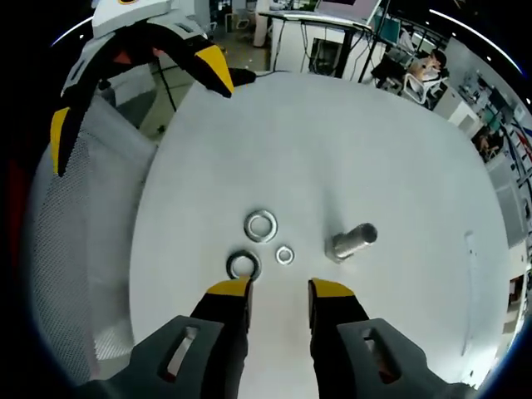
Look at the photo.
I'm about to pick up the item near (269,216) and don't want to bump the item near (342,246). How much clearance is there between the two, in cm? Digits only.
5.3
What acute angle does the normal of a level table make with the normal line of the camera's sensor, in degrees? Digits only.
26
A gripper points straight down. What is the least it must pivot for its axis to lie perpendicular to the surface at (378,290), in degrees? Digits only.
0
